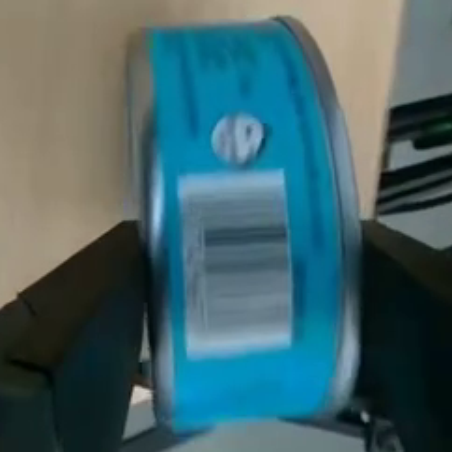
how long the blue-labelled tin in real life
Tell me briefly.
Roughly 68 millimeters at its longest.
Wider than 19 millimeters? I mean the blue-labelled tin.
Yes.
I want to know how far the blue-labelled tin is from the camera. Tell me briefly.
About 95 millimeters from the camera.
